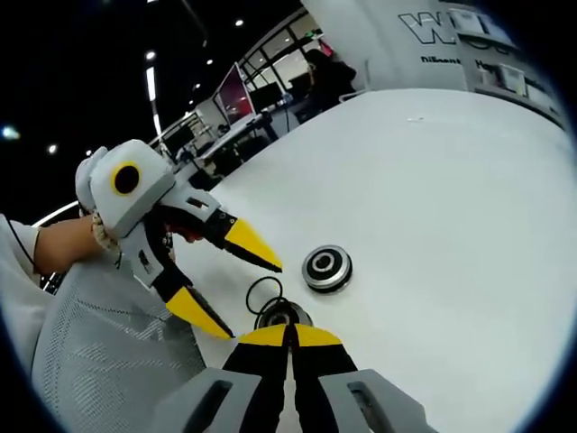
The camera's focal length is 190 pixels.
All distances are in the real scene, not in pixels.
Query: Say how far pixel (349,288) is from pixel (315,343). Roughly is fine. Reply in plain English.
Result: Measured point to point, pixel (349,288) and pixel (315,343) are 8 cm apart.
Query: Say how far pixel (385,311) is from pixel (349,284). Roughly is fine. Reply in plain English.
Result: Measured point to point, pixel (385,311) and pixel (349,284) are 4 cm apart.
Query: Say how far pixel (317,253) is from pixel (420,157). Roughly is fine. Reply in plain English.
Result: Measured point to point, pixel (317,253) and pixel (420,157) are 21 cm apart.
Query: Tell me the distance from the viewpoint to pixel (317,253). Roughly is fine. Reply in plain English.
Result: The distance from the camera to pixel (317,253) is 17 cm.
